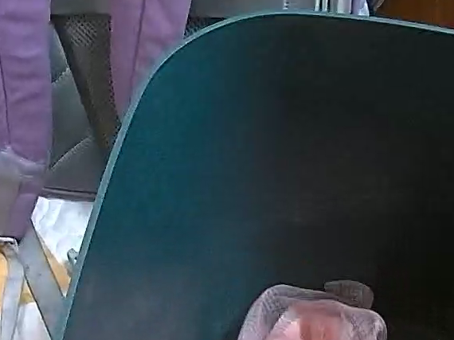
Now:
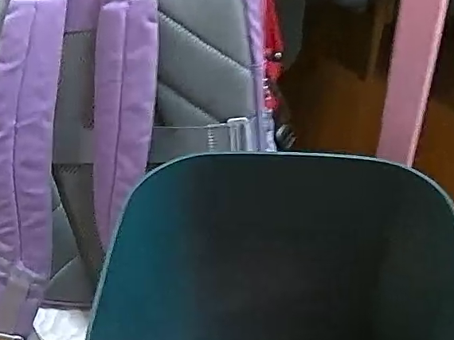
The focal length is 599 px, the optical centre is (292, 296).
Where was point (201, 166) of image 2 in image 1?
[269, 30]
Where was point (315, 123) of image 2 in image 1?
out of view
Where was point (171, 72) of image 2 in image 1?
out of view
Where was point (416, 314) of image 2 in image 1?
out of view
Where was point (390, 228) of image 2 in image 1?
out of view
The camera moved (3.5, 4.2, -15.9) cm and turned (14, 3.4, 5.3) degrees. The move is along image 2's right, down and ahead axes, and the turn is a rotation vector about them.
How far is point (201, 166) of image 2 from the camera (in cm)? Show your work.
In image 1: (269, 30)
Lens distortion: too large to triangulate
Depth by eye ≈ 40.9 cm
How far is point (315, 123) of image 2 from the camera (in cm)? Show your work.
In image 1: out of view, so can't triangulate
Depth by eye ≈ 144.0 cm
